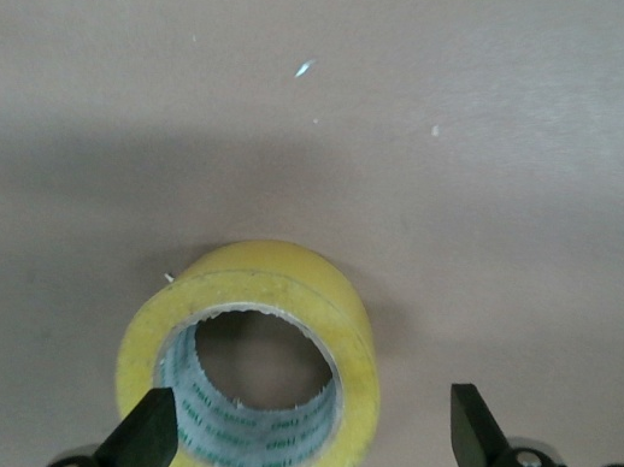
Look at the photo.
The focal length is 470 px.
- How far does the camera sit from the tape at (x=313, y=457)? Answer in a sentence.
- The image puts the tape at a depth of 18.5 cm.
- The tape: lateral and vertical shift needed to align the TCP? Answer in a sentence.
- To center the tape on the tool axis, the gripper moves 0.1 cm left and 3.5 cm down.
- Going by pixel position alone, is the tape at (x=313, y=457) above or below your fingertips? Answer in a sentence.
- The tape at (x=313, y=457) appears below the fingertips in the image.
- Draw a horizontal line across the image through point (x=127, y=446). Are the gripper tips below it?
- No.
